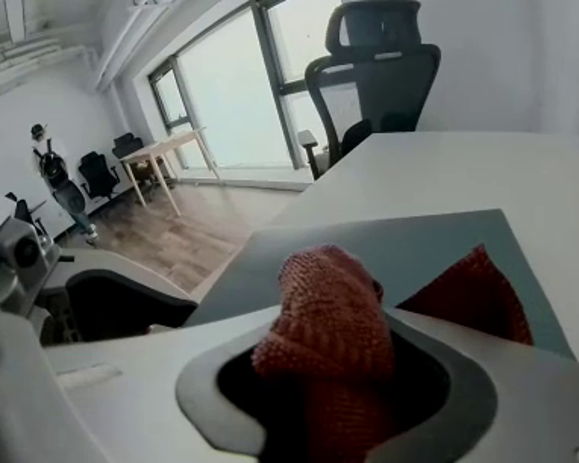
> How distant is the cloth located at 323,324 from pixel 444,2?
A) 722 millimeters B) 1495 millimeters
B)
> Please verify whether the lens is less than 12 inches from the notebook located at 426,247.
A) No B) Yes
B)
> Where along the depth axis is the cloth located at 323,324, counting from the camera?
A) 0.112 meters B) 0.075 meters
B)
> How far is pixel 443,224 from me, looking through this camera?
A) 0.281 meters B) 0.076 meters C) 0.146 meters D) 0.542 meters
C)
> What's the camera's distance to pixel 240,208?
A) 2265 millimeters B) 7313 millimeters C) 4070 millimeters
A)
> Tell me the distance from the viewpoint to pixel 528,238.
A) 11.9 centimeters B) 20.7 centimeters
A)
